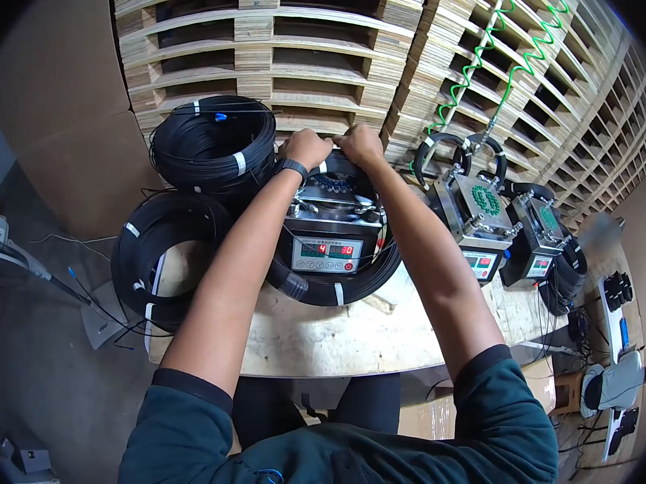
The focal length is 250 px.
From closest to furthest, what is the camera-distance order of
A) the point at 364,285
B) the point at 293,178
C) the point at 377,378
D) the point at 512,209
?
the point at 293,178 → the point at 364,285 → the point at 377,378 → the point at 512,209

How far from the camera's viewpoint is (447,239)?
29.8 centimetres

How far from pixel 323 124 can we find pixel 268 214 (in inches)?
30.62

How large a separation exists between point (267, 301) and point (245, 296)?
38.4 centimetres

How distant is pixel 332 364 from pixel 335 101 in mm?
884

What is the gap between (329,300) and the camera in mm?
539

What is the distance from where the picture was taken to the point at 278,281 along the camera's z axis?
51.3cm

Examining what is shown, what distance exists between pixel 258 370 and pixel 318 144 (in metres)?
0.519

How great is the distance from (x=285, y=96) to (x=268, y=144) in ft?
1.293

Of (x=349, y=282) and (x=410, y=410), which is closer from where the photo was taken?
(x=349, y=282)

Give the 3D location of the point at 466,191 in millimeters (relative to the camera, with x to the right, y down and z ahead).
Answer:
(388, -142, 585)

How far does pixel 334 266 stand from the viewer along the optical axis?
22.42 inches

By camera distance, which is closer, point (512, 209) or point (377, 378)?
point (377, 378)

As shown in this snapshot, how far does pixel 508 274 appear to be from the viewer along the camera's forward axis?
0.766 meters

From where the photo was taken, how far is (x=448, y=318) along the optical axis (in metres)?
0.254

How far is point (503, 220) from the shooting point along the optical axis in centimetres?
56.1

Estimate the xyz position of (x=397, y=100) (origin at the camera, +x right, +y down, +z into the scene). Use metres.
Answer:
(0.302, -0.573, 0.855)

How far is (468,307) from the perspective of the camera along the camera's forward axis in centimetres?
24.4

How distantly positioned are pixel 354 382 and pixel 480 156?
1157 mm

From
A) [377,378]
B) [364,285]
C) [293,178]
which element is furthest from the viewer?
[377,378]

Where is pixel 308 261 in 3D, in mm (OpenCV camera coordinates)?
(-33, 44, 558)

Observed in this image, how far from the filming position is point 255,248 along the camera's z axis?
0.285m
